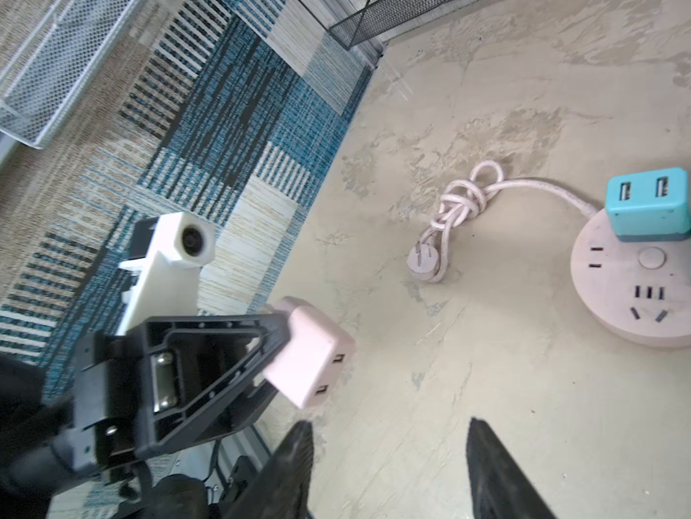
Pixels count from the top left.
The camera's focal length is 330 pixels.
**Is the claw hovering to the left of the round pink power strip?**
yes

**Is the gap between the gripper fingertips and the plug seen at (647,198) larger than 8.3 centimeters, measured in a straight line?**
yes

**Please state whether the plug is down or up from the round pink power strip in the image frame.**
up

